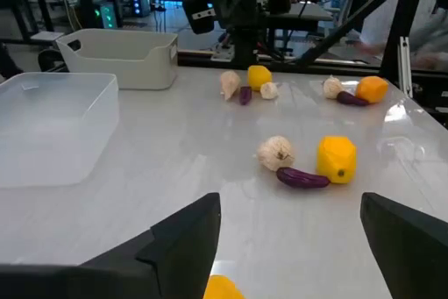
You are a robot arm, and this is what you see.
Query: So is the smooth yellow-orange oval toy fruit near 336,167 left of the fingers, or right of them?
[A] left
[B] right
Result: B
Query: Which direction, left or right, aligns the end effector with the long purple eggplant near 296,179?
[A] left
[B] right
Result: B
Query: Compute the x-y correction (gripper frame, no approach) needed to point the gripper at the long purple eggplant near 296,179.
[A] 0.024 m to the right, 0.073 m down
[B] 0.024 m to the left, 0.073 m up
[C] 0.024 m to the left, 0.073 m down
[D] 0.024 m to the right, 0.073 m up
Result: A
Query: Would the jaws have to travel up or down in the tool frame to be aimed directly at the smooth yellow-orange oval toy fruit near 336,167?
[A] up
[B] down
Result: B
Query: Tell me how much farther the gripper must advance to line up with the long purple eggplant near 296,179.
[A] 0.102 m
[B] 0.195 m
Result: B
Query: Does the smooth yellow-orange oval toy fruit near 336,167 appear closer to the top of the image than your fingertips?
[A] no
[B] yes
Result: B
